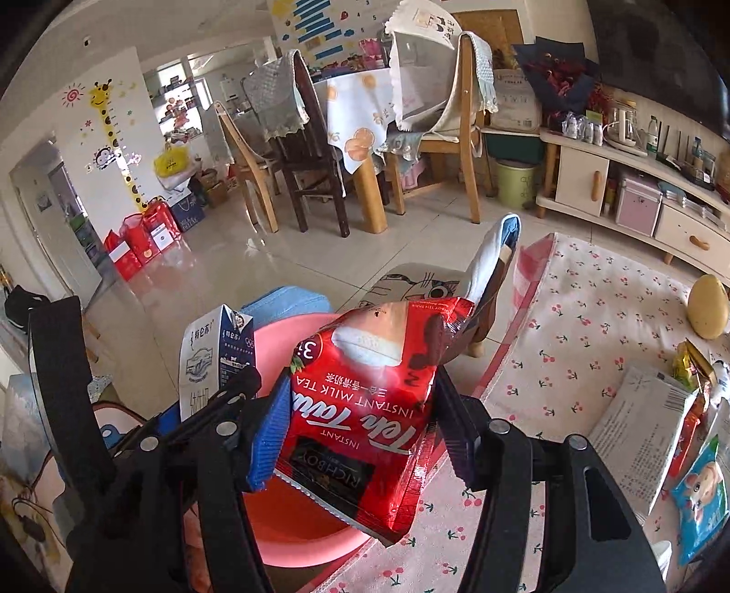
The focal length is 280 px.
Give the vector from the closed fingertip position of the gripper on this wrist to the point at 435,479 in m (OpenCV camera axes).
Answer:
(0.052, 0.100, 0.052)

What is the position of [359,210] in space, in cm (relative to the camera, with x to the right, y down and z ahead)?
(-4.3, -52.4, 155.8)

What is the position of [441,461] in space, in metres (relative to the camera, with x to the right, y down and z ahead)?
(0.059, 0.126, 0.192)

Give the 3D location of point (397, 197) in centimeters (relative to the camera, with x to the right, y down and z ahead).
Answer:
(16.0, -55.2, 140.4)

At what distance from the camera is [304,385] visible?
0.331ft

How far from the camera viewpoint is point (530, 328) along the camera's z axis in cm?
26.1

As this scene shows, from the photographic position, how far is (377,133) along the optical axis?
3.355ft

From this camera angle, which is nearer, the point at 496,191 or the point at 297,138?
the point at 297,138

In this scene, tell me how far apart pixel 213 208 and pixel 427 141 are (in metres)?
2.510

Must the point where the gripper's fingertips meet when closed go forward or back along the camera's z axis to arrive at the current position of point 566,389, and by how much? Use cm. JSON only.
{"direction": "forward", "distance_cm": 7.4}

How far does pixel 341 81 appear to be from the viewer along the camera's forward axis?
0.863 m

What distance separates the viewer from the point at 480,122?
114.4 cm

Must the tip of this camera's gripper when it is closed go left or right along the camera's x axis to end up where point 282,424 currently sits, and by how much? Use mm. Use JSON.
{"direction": "left", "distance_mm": 30}

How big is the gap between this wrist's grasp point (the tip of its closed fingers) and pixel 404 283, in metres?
0.534

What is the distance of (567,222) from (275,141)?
1.534 m

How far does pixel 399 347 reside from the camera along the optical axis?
105 mm

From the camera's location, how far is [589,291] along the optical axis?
275 millimetres

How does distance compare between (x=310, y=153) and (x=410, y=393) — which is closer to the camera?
(x=410, y=393)

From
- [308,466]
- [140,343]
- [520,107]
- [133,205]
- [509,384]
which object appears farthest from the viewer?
[133,205]

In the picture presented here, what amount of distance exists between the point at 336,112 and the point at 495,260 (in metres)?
0.941

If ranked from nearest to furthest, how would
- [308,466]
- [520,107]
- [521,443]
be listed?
[521,443] → [308,466] → [520,107]

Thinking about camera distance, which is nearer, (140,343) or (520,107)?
(520,107)

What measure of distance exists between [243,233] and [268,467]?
202.9 cm

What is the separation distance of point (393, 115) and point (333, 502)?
123.1cm

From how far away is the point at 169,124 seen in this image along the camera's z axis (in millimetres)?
2442

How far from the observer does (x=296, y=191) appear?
141.3cm

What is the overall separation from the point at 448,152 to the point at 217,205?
256.0 cm
